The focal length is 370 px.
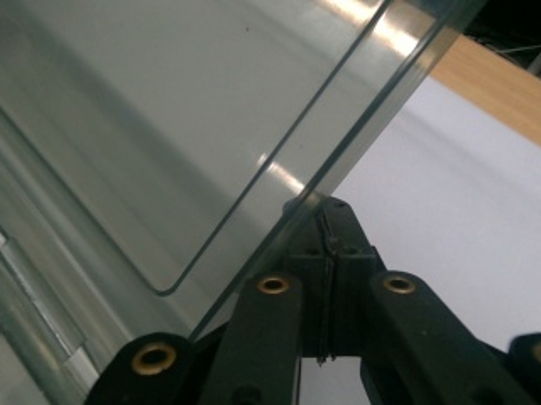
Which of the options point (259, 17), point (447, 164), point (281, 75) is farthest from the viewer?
point (259, 17)

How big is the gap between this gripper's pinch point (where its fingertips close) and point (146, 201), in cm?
6.5

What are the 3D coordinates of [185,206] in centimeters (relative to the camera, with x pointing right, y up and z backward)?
(-3.2, -0.2, -13.9)

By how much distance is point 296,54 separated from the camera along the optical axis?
0.197 meters

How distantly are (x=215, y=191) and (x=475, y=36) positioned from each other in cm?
178.3

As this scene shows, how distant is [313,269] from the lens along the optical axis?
0.256 ft

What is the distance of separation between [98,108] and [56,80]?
28mm

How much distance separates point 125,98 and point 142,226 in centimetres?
7.1

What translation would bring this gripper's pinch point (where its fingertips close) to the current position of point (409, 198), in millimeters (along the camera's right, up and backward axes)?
(46, 8, -40)

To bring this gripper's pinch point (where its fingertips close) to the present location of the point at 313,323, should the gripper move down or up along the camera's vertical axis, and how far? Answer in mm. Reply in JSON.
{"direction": "down", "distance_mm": 19}

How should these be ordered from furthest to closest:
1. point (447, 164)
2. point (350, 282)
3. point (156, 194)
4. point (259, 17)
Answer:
point (259, 17) > point (447, 164) > point (156, 194) > point (350, 282)

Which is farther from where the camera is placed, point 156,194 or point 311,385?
point 156,194

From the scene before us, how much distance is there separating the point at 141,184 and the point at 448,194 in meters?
0.127

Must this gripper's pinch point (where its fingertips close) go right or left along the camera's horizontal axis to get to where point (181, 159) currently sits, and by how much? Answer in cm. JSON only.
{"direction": "left", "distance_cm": 4.8}

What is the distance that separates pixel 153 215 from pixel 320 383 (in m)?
0.081

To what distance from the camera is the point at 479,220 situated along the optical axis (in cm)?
15.0

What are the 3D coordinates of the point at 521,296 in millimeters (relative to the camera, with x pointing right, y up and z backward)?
(93, -35, -133)

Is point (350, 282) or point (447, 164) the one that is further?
point (447, 164)

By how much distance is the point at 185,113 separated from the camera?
0.164 m

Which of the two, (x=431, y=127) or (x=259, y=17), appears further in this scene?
(x=259, y=17)

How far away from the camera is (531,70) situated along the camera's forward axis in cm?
126.2

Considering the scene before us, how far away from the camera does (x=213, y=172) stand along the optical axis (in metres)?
0.147

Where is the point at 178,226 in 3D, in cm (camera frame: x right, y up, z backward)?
(-3.1, -0.8, -12.5)

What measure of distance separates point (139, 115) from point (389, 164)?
112 millimetres

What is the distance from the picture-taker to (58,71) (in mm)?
171

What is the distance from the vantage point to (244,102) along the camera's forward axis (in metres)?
0.173

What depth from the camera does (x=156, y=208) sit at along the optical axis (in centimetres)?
13.8
